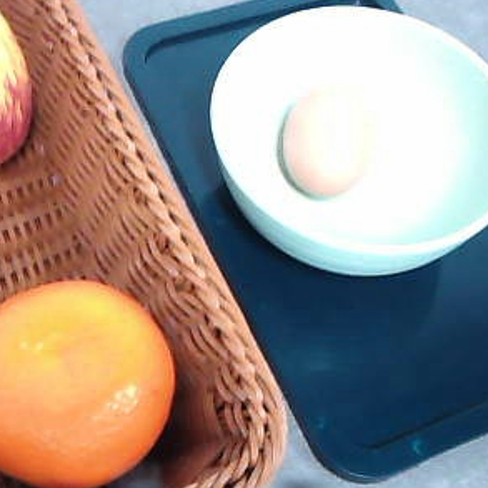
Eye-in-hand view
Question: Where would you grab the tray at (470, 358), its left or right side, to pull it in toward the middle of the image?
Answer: left

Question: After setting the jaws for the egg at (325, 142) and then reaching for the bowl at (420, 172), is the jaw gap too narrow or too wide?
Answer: too narrow

